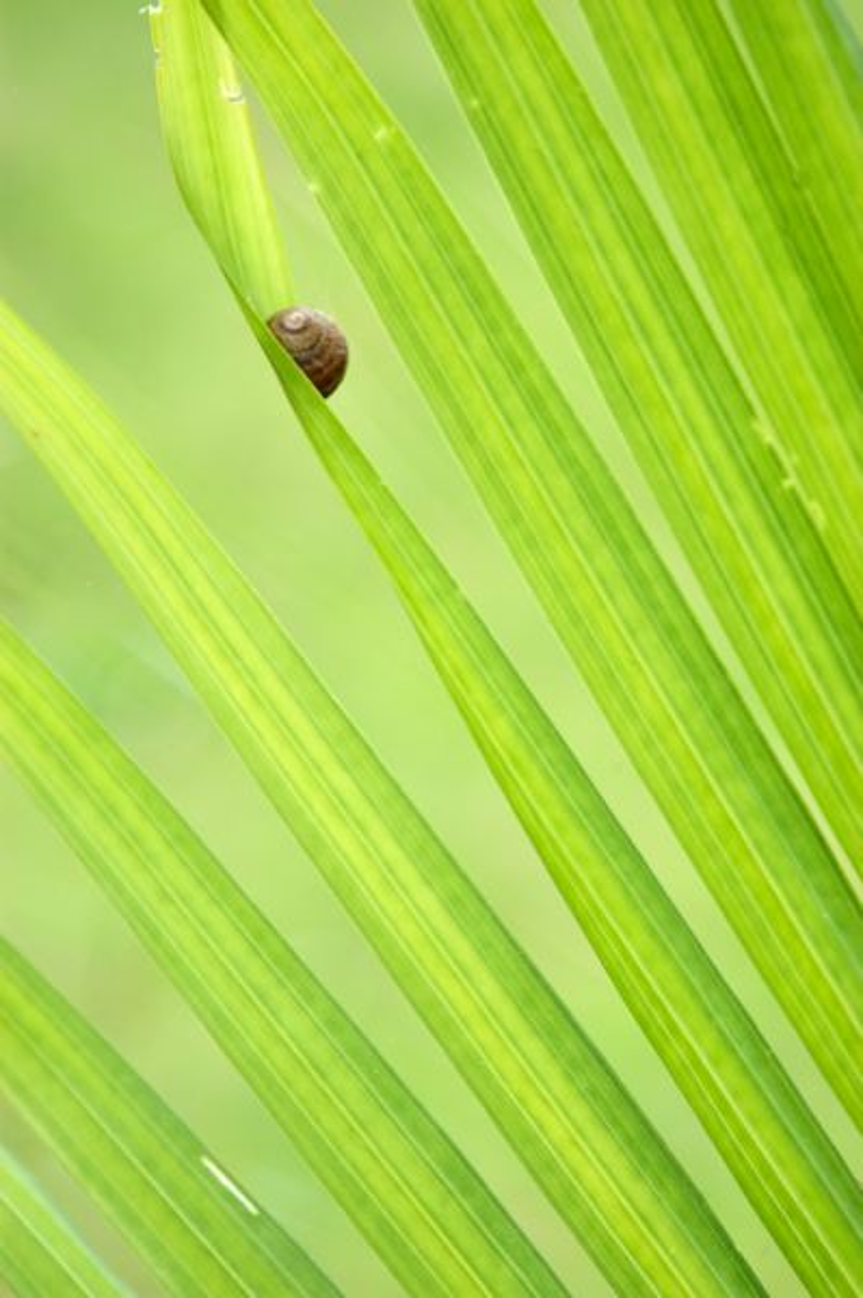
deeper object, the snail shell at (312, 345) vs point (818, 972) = The snail shell at (312, 345)
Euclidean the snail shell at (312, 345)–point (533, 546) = 0.103 m
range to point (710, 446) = 0.303 m
